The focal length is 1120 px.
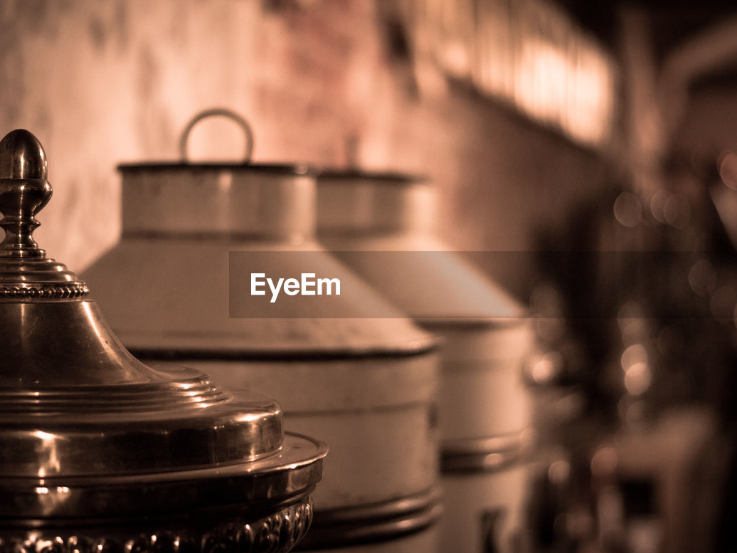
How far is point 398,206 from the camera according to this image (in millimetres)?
1265

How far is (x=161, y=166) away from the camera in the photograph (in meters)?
0.94

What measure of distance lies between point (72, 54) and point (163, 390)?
888 mm

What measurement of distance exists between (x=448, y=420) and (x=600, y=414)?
9.58ft

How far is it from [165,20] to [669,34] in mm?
7756

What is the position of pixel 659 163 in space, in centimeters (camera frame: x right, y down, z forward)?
(231, -90, 891)

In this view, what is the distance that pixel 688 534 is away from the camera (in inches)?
149

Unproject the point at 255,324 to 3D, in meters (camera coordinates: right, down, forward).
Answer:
(-0.09, 0.04, 0.88)

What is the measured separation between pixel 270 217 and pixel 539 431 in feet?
2.88

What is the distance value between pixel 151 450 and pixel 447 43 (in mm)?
2918

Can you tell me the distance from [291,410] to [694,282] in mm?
5339

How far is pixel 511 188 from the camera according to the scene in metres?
4.52

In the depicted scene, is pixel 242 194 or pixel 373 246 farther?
pixel 373 246

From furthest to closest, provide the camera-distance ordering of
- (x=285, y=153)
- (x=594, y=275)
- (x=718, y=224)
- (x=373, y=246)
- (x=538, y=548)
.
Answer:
(x=718, y=224) > (x=594, y=275) > (x=285, y=153) > (x=538, y=548) > (x=373, y=246)

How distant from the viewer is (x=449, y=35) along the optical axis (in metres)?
3.35

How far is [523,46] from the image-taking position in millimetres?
4391

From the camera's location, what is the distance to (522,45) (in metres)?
4.36

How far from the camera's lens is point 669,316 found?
552 cm

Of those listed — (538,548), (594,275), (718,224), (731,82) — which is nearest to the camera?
(538,548)

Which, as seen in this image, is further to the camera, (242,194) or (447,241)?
(447,241)

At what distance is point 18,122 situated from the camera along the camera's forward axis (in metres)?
1.25

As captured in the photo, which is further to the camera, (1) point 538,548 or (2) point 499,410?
(1) point 538,548

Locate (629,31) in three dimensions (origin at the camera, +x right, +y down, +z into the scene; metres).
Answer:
(1.79, -1.68, 7.72)
